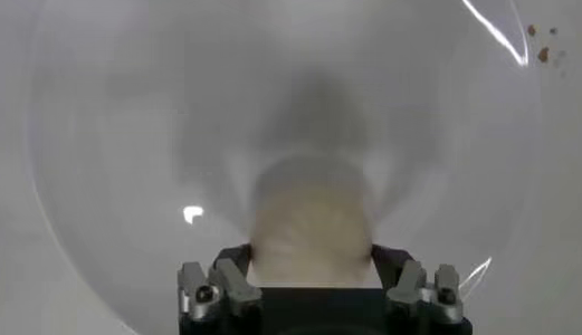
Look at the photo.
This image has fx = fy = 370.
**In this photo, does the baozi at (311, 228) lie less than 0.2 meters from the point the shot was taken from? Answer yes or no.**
No.

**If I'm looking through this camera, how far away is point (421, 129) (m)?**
0.26

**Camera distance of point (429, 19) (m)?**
0.25

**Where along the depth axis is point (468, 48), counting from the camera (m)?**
0.25

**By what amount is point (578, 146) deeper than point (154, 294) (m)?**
0.05

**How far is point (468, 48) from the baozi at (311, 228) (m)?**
0.16

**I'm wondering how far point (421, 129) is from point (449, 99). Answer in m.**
0.03

